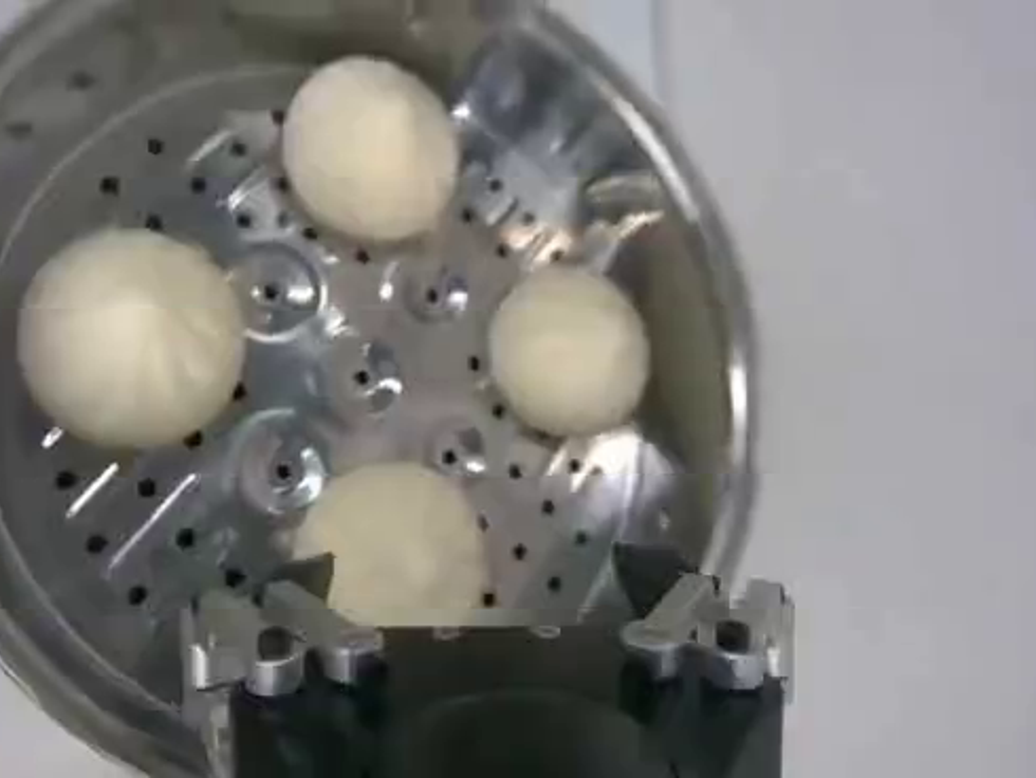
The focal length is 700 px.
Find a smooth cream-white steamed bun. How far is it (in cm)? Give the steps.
Position in the image: (130, 313)
Edges: (131, 231), (131, 447)
Size in pixels = 447 - 231 = 216 px
True size ≈ 7.1 cm
Distance = focal length × true size / size in pixels = 700 × 7.1 / 216 = 23.0 cm
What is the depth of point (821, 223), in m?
0.461
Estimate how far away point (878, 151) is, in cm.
43.5
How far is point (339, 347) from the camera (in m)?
0.290
